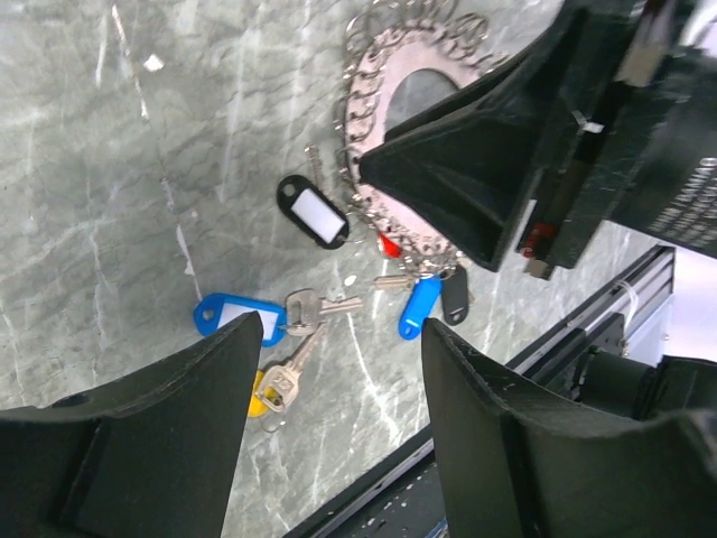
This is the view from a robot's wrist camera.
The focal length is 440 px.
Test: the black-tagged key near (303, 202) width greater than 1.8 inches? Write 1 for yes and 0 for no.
0
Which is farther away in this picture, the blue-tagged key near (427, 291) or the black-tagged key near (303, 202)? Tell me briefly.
I think the blue-tagged key.
